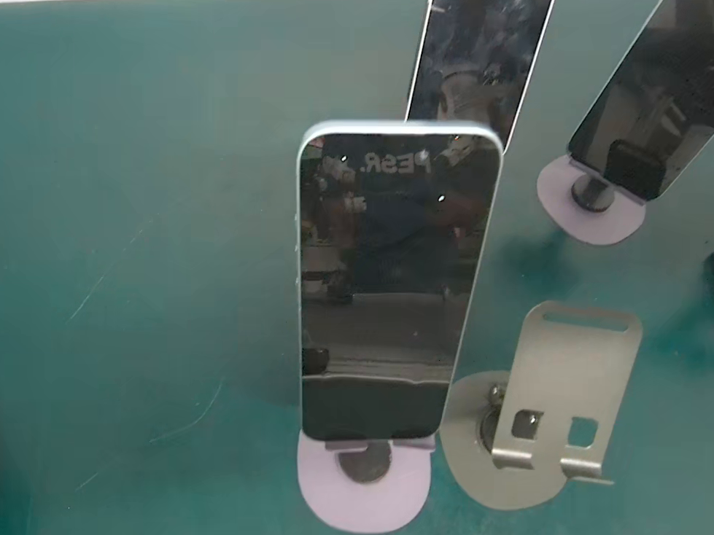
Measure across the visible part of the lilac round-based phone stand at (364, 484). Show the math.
Physical size ≈ 8.1 cm
Opposite edges: (298, 482), (429, 486)
Apparent size = sqrt((429 - 298)^2 + (486 - 482)^2) = 131 px
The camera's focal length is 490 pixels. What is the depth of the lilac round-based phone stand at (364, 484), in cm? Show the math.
Depth = focal length * physical size / apparent size = 490 * 8.1 / 131 = 30.3 cm
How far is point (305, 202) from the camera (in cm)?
17.4
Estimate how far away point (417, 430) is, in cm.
24.7
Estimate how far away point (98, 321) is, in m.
0.34
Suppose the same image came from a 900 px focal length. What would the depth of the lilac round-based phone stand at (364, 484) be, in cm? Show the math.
Depth = focal length * physical size / apparent size = 900 * 8.1 / 131 = 55.6 cm
